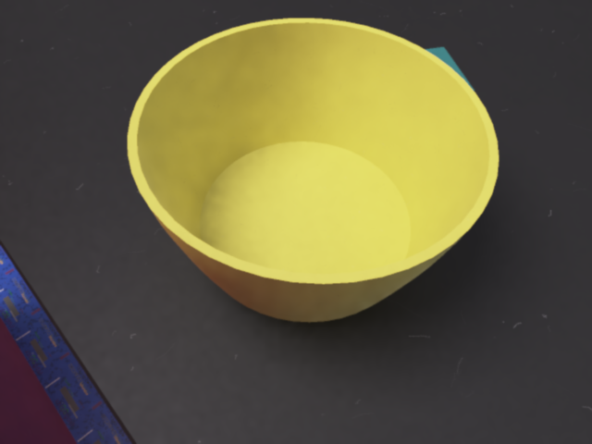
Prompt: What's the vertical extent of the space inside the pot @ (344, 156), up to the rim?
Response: 86 mm

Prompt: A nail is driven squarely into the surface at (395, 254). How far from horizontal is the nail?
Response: 90 degrees

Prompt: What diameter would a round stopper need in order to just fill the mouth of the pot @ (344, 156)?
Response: 183 mm

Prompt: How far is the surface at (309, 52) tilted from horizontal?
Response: 79 degrees

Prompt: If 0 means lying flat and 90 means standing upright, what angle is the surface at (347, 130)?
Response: 74 degrees

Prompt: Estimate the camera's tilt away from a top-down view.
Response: 35 degrees

